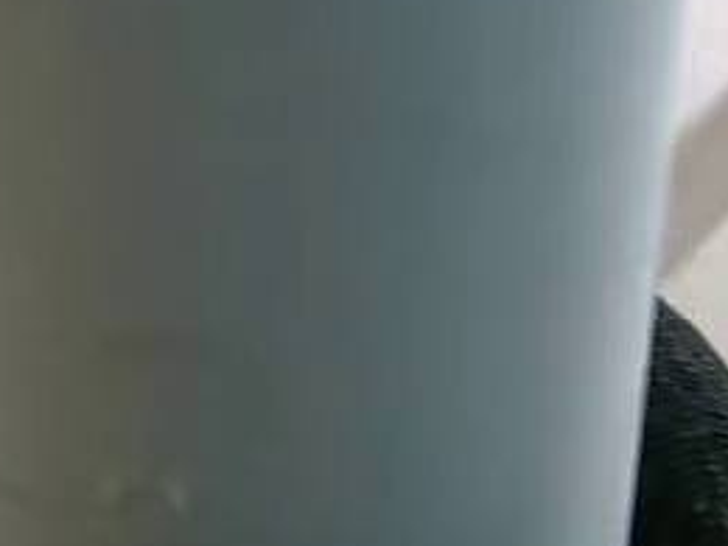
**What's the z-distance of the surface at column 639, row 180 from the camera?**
Approximately 0.067 m.

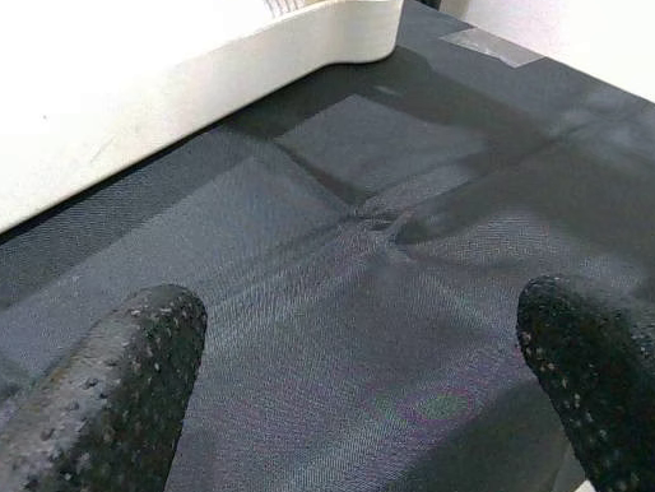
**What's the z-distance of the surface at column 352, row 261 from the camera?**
Approximately 0.216 m.

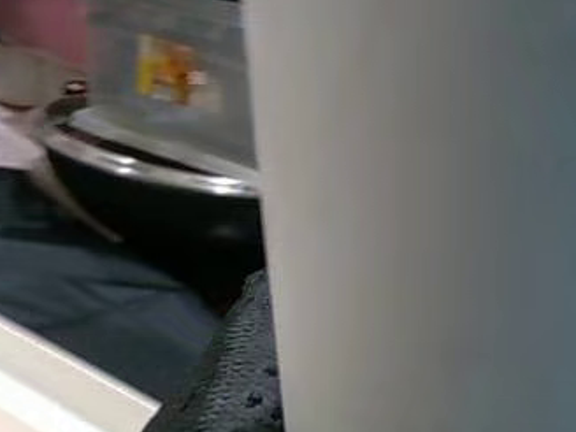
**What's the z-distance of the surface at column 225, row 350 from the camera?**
Approximately 0.072 m.

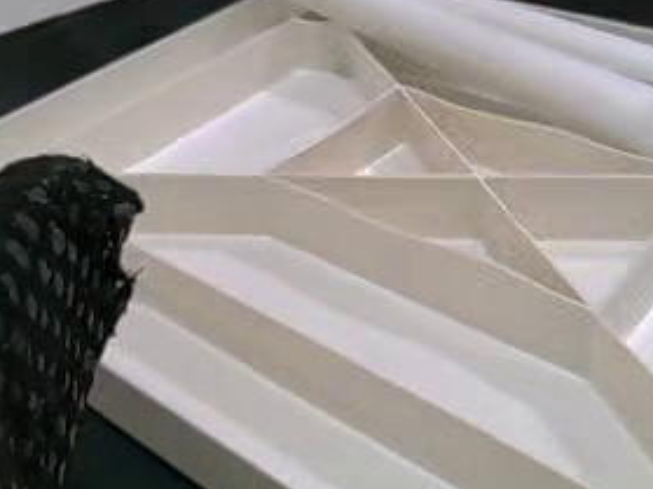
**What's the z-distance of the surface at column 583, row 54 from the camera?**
Approximately 0.458 m.

